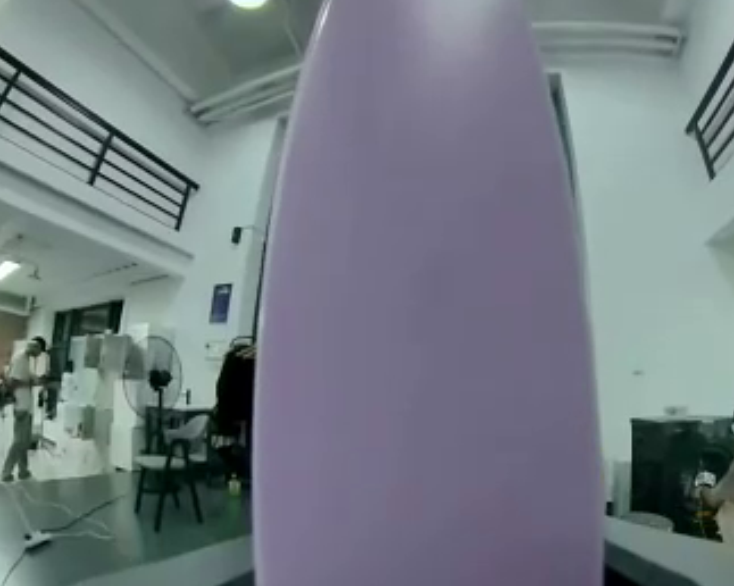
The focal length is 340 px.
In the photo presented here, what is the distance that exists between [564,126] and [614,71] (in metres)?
0.977

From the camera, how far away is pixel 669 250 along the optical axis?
2252mm

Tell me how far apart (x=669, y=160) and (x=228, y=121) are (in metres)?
5.661

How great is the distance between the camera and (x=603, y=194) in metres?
2.632

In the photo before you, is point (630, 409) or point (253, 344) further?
point (253, 344)

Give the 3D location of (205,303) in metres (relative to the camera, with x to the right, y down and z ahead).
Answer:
(-1.921, 0.089, 4.059)

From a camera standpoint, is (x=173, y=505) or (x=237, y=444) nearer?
(x=173, y=505)

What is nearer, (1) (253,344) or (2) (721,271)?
(2) (721,271)

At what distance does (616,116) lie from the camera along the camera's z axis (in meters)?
2.764

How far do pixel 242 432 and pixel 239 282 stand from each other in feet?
5.342

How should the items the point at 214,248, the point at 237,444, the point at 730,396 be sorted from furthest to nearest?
the point at 214,248
the point at 237,444
the point at 730,396

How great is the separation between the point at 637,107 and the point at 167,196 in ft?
18.446

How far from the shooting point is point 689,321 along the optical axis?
2.032 metres

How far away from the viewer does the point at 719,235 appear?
194.9 centimetres

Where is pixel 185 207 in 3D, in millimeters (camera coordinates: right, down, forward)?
(-2509, -1195, 4648)

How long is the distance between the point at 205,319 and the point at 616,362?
168.41 inches

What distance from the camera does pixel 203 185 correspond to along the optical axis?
4.736m

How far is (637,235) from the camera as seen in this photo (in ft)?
7.908

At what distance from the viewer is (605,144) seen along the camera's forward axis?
9.002 ft

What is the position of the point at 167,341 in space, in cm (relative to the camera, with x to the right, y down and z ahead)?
(-237.4, 51.3, 390.0)

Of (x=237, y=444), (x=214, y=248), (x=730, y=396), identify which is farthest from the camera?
(x=214, y=248)

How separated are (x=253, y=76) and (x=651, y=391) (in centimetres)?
630.5

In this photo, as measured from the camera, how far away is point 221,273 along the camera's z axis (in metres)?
4.081
